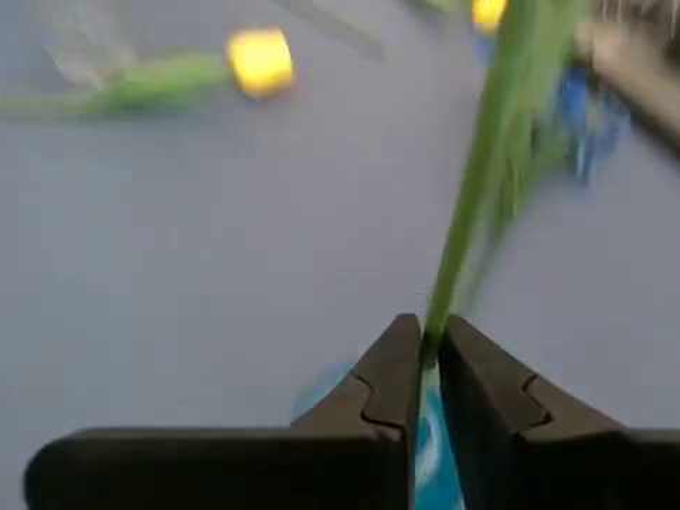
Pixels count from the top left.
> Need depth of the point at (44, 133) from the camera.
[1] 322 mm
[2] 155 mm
1
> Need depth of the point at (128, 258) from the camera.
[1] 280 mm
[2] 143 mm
1
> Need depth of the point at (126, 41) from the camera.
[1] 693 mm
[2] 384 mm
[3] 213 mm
2
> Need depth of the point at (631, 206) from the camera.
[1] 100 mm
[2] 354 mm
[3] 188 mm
2
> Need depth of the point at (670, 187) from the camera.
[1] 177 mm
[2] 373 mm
2
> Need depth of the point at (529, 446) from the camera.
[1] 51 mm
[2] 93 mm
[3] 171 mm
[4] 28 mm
1
